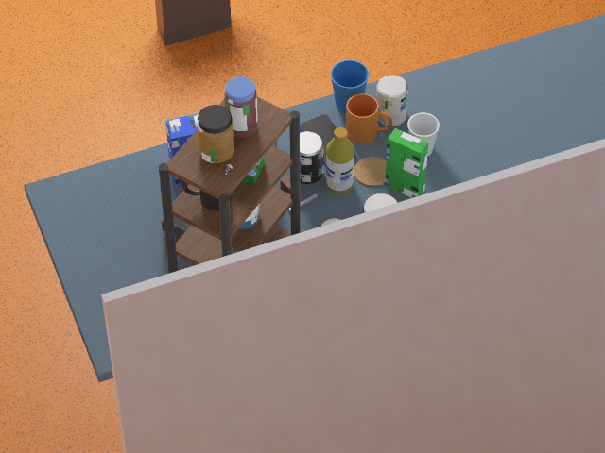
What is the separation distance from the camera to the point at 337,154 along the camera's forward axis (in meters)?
4.352

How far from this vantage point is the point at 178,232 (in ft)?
14.200

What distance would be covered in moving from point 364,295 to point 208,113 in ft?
1.599

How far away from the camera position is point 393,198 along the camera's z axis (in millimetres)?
4298

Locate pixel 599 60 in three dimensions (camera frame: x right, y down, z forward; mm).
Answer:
(731, -408, 4717)

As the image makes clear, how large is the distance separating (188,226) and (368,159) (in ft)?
1.584

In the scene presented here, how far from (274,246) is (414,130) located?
98.8cm

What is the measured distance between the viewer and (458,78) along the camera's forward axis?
4681mm

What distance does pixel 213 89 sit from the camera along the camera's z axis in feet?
18.701

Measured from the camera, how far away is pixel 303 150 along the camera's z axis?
439.8 cm

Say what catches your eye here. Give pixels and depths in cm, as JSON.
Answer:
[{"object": "cup", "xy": [424, 128], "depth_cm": 452.8}]

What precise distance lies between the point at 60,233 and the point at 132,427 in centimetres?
65.8

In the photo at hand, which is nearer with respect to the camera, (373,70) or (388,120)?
(388,120)

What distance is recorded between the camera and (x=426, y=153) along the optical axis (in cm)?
435.5

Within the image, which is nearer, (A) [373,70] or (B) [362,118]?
(B) [362,118]

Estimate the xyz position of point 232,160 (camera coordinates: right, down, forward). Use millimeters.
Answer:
(-145, -136, 3962)

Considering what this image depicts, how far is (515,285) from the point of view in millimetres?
4044

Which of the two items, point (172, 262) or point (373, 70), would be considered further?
point (373, 70)
